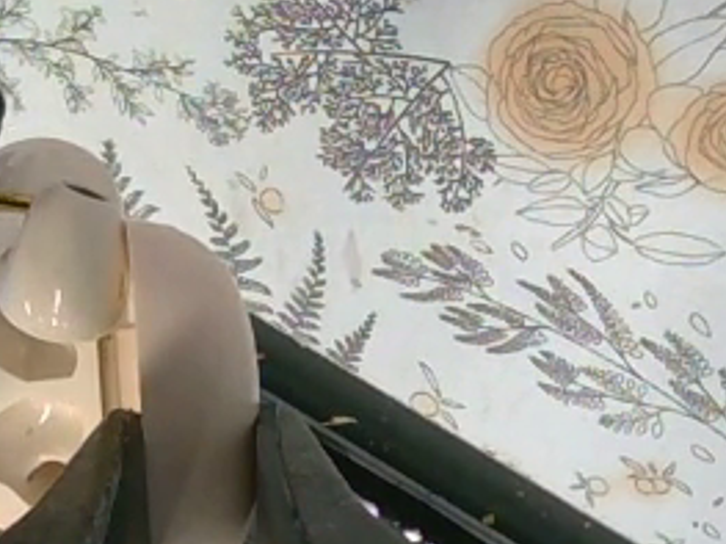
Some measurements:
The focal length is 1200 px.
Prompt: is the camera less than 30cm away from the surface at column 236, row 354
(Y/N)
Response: Y

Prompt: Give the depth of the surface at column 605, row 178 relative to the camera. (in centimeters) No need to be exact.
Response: 30cm

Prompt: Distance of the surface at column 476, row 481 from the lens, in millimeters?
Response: 357mm

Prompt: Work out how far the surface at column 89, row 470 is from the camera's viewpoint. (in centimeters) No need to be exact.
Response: 11cm

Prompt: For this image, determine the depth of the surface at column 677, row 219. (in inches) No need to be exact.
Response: 12in

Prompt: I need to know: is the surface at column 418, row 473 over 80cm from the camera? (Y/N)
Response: N

